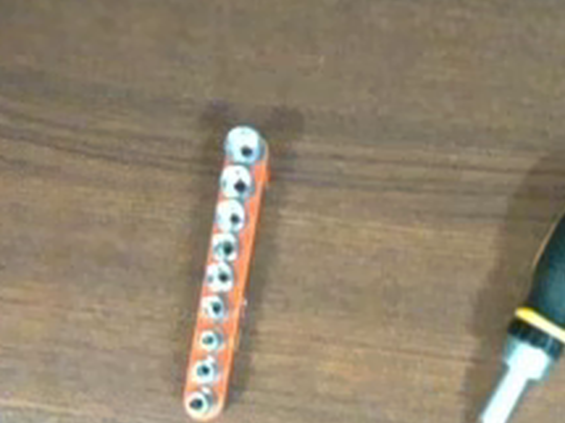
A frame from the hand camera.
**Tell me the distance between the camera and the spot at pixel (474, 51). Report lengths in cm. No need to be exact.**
38

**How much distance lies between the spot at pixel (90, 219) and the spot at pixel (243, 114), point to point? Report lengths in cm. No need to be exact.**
8

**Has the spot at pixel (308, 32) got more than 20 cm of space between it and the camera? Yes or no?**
yes

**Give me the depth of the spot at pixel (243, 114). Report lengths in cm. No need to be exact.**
39

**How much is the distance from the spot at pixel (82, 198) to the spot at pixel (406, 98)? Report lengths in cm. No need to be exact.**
15

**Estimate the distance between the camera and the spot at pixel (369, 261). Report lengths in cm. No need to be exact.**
37

